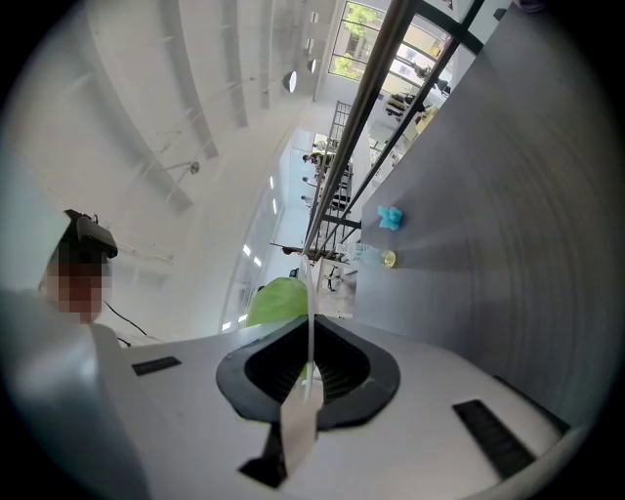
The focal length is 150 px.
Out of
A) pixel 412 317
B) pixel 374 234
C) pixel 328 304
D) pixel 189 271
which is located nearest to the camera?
pixel 412 317

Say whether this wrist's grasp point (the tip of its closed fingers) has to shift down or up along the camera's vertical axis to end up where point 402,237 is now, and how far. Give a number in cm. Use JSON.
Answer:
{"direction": "up", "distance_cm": 8.0}

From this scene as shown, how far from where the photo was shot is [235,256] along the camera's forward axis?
106.31 inches

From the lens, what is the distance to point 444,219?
0.303 metres

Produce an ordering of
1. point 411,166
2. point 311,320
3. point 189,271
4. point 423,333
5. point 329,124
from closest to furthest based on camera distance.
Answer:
point 311,320 → point 423,333 → point 411,166 → point 189,271 → point 329,124

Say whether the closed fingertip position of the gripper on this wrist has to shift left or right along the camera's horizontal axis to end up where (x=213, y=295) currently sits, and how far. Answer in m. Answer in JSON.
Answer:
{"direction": "left", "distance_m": 1.828}

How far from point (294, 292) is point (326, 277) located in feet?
10.610

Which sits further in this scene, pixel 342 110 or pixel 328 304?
pixel 342 110

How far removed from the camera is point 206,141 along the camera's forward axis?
8.384 ft

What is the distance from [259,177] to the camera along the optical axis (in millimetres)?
3272

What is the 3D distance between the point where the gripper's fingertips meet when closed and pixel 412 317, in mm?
394

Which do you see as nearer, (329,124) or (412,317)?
(412,317)

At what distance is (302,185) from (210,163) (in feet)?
9.549

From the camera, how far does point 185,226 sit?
2474 mm

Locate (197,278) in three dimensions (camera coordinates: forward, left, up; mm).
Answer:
(2361, 2165, -637)

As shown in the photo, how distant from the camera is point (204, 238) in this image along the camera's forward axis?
2.581m

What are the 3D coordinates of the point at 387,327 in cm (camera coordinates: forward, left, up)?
(42.3, -25.2, -27.5)

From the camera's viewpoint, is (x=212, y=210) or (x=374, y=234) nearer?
(x=374, y=234)

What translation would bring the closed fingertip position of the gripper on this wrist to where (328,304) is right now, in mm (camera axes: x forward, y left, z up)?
(3241, -408, -1346)

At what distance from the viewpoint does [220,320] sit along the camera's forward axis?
7.577ft

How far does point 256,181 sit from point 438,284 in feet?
12.260

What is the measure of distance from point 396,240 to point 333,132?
536.6 centimetres

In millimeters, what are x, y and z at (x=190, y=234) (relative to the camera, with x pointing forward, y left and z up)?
(2497, 2448, 213)

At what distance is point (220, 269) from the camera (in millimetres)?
2545

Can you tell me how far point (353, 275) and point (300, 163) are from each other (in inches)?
164.24

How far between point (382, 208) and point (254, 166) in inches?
147.32

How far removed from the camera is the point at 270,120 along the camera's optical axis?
151.24 inches
